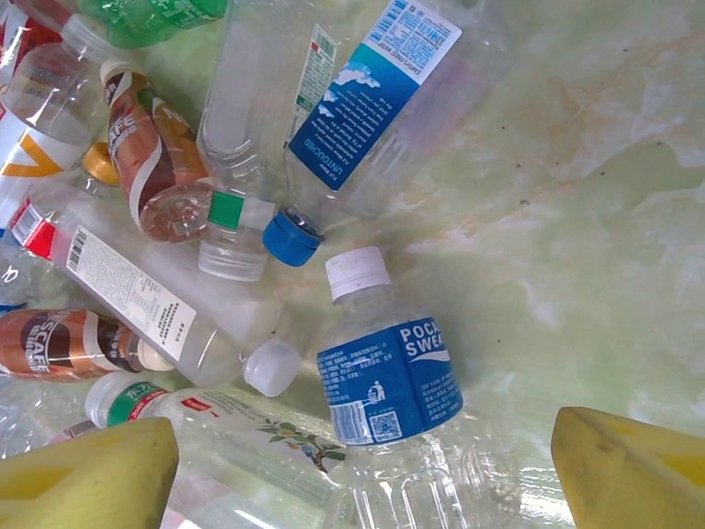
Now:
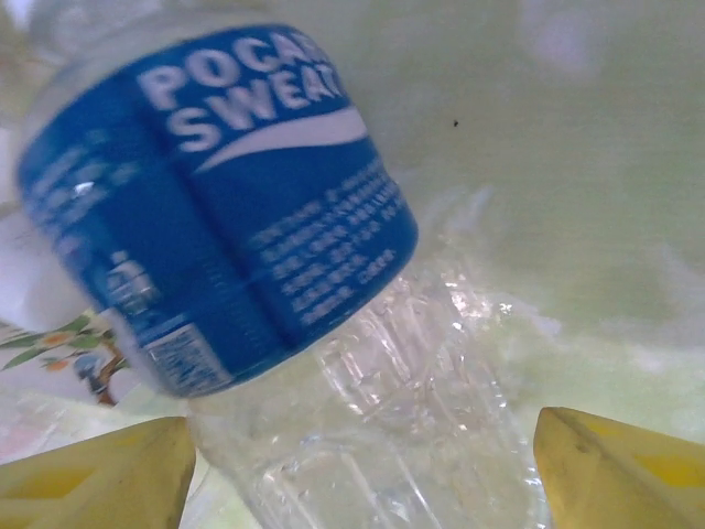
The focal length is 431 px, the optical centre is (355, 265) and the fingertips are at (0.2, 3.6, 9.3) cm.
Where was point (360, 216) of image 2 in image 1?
[450, 387]
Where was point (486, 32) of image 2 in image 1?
[512, 304]
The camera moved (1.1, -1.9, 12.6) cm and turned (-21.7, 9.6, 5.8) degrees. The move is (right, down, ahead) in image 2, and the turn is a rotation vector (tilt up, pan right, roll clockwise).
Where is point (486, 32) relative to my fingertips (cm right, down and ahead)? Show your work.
Match in image 1: (512, 304)
Lens distortion: small
With the camera's turn undone = (512, 304) rotated by (21.7, -9.6, -5.8) degrees = (433, 126)
Disparity in y = 126 − 32 = 94 px
Pixels from centre = 126 − 265 = -139 px
Depth = (focal length × move down − pixels from centre × move ahead) ÷ disparity = (431 × (-1.9) − (-139) × 12.6) ÷ 94 = (-818.9 − (-1751.4)) ÷ 94 = 932.5 ÷ 94 = 9.9 cm
Right of the camera = (x − centre x) × depth ÷ focal length = (486 − 355) × 9.9 ÷ 431 = 3.0 cm
Down from the camera = (y − centre y) × depth ÷ focal length = (32 − 265) × 9.9 ÷ 431 = -5.4 cm
Offset = (right, down, depth) − fingertips = (3.0, -5.4, 9.9) − (0.2, 3.6, 9.3) = (2.8, -9.0, 0.6) cm
Between the fingers? no
